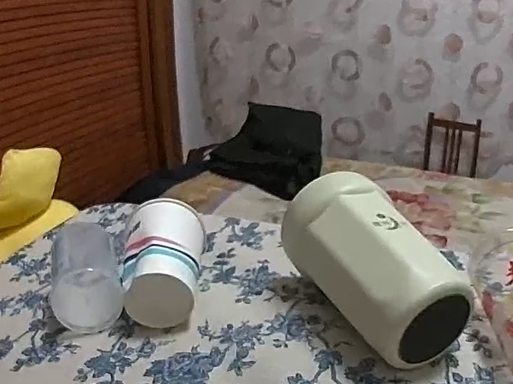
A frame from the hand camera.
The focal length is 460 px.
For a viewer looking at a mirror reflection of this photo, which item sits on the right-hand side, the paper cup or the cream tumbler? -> the paper cup
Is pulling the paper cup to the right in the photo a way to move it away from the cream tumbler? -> no
